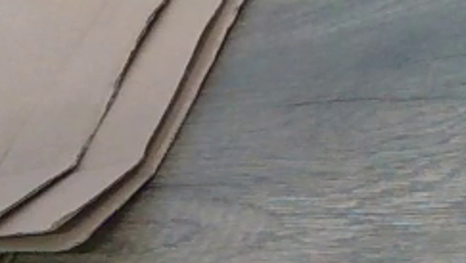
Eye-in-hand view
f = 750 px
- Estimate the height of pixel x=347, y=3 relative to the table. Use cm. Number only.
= 0.0
